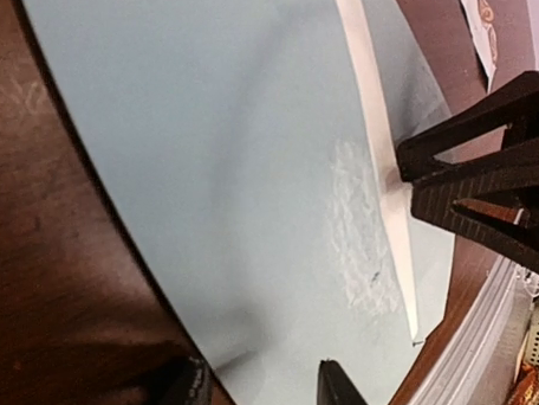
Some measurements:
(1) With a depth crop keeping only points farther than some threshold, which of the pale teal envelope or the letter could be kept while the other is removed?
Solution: the letter
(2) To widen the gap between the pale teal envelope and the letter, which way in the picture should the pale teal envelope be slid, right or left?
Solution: left
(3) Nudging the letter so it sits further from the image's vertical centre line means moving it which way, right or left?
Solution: right
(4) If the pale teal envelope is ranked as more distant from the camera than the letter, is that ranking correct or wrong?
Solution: wrong
